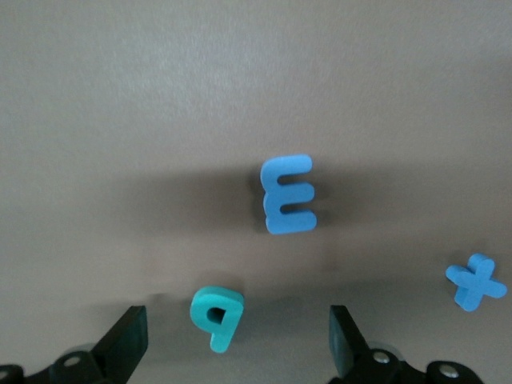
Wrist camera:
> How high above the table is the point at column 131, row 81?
0.0 centimeters
